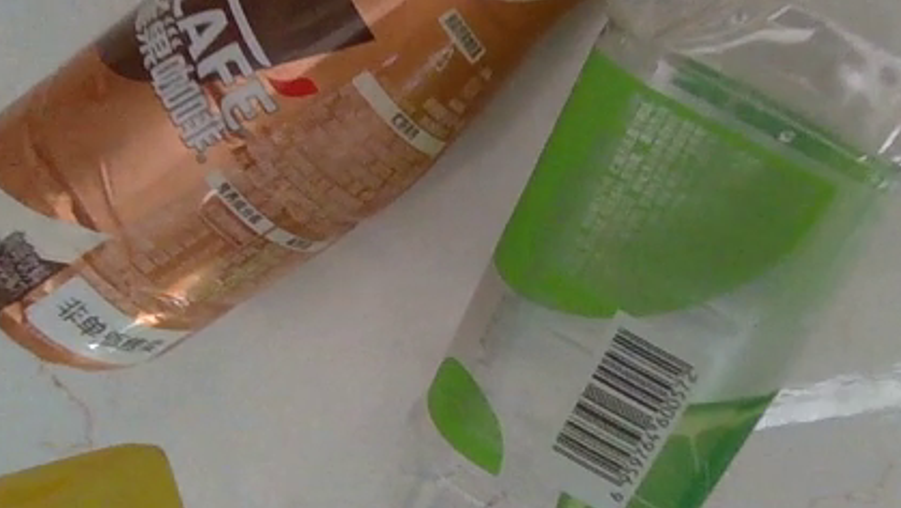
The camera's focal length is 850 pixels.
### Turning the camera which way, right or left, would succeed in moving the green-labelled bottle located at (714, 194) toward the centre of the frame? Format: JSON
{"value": "right"}

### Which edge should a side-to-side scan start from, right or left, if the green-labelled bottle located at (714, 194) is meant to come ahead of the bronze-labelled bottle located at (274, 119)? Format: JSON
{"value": "right"}

